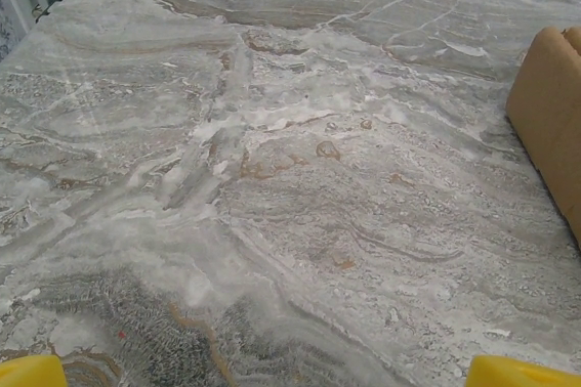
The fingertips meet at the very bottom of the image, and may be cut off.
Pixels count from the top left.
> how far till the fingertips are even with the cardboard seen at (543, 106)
14.5 cm
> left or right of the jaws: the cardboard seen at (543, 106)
right
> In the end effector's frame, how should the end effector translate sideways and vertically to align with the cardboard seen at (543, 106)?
14.4 cm right, then 4.0 cm up
